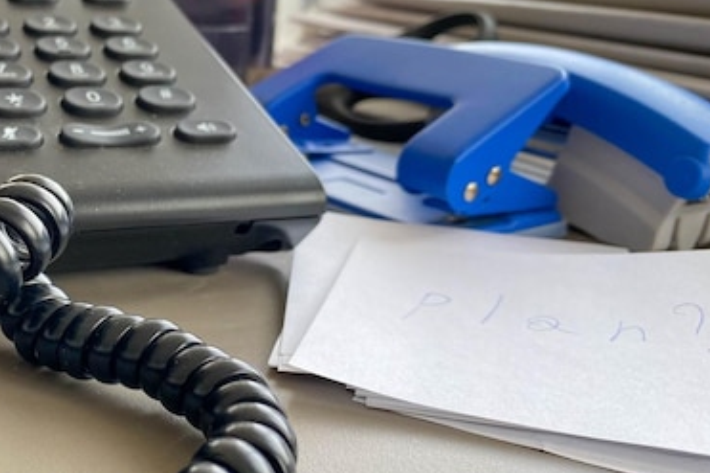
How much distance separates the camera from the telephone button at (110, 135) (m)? About 0.428 meters
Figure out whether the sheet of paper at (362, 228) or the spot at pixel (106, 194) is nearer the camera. The spot at pixel (106, 194)
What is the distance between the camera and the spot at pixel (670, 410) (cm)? About 36.2 centimeters
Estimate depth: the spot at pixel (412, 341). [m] About 0.394 meters
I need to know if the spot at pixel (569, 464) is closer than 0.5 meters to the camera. Yes
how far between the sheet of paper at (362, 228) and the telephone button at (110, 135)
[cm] About 10.1 centimeters
